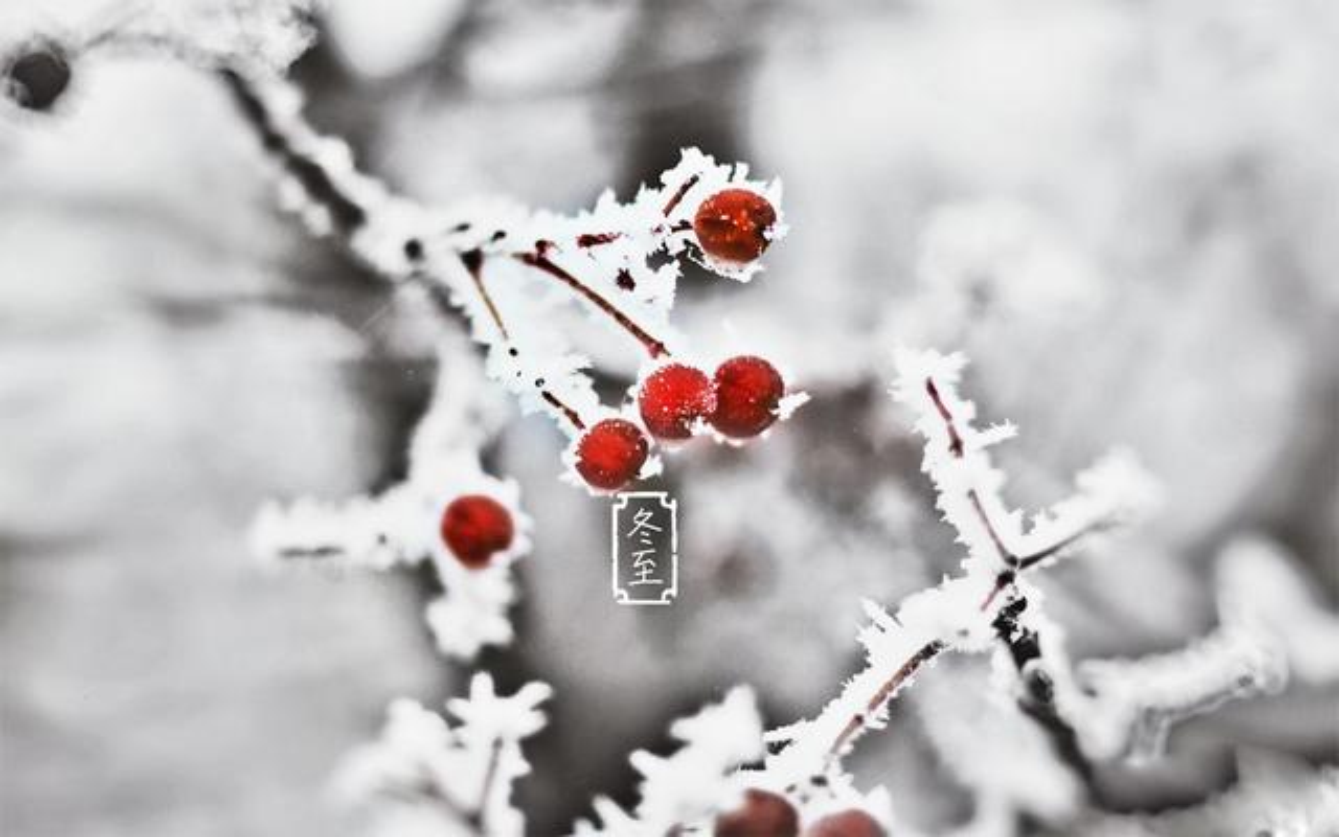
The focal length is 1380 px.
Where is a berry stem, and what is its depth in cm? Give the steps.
Location: (595, 300)
Edges: (517, 254), (668, 354)
Size in pixels = √((668 - 517)² + (354 - 254)²) = 181 px
Physical size ≈ 1.9 cm
Distance = focal length × physical size / size in pixels = 1380 × 1.9 / 181 = 14.5 cm
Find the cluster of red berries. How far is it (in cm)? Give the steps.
Location: (681, 415)
Edges: (576, 461), (777, 373)
Size in pixels = √((777 - 576)² + (461 - 373)²) = 219 px
Physical size ≈ 2.3 cm
Distance = focal length × physical size / size in pixels = 1380 × 2.3 / 219 = 14.5 cm
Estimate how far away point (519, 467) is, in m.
0.150
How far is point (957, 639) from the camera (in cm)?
14.7
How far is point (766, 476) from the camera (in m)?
0.151
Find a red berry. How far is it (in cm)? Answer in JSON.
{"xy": [735, 224], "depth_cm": 14.5}
